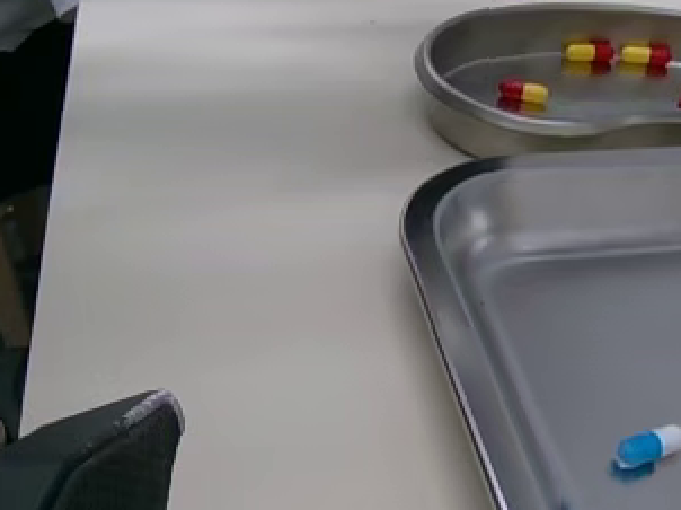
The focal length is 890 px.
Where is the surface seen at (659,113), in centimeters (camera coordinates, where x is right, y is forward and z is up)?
(11.8, 32.4, 5.2)

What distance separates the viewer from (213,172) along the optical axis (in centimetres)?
33.5

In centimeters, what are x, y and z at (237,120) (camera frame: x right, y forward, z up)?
(-4.1, 36.8, 5.3)

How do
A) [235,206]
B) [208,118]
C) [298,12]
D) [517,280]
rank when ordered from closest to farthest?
[517,280] → [235,206] → [208,118] → [298,12]

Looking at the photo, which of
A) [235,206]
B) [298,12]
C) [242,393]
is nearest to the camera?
[242,393]

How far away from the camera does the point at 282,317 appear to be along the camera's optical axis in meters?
0.27

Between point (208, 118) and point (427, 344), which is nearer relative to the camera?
point (427, 344)

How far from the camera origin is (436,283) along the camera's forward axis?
0.24 metres

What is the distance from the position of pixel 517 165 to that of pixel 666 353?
0.08 meters

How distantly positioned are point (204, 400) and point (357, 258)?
0.253 feet

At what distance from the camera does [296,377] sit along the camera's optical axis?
0.25 metres

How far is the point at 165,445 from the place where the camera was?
98mm

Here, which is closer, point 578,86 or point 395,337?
point 395,337

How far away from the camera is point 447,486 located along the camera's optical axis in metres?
0.21

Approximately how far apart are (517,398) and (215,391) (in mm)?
83

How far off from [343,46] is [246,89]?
0.198ft

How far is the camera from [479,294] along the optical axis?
272 mm

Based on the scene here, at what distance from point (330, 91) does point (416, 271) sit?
164mm

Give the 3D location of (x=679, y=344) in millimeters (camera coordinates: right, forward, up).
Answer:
(103, 258, -27)

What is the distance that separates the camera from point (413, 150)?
349mm

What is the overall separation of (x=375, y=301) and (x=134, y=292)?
0.07 meters

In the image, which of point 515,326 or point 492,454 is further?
point 515,326

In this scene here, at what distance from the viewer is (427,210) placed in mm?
269
